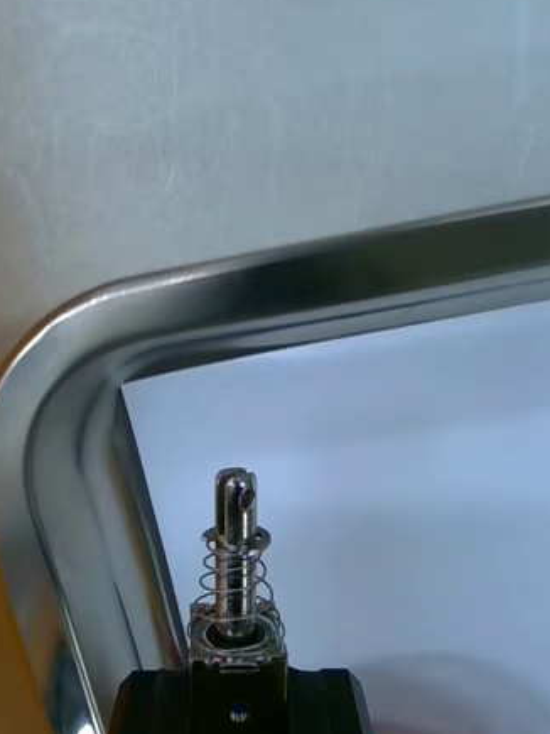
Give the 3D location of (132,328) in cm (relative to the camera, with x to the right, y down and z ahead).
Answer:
(-2.5, -0.7, 11.5)

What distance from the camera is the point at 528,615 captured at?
0.538 ft

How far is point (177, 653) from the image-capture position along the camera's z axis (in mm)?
161

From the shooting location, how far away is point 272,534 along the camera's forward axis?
15.6 centimetres

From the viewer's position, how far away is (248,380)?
0.481 ft

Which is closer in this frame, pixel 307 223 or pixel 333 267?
pixel 333 267

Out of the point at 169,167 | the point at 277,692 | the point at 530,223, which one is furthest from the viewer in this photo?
the point at 169,167

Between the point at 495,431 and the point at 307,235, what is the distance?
61mm

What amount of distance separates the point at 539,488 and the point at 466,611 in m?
0.04

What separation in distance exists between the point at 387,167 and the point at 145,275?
0.06 m

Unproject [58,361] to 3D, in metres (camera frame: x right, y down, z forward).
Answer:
(-0.038, -0.001, 0.116)

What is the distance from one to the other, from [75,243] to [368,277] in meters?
0.07

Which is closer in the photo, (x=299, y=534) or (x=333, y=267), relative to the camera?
(x=333, y=267)

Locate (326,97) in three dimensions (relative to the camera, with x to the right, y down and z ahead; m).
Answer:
(0.010, -0.055, 0.136)

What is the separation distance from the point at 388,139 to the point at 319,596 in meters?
0.10

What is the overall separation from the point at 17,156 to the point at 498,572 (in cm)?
14.4

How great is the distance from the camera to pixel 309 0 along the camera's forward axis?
5.19 inches

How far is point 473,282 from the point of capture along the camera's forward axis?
118 millimetres

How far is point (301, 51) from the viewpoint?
0.439 ft

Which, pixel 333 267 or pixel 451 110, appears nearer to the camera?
pixel 333 267

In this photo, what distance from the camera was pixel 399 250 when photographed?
114 mm

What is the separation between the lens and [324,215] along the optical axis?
14.1 centimetres

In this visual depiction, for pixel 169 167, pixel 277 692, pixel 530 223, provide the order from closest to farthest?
pixel 277 692 → pixel 530 223 → pixel 169 167
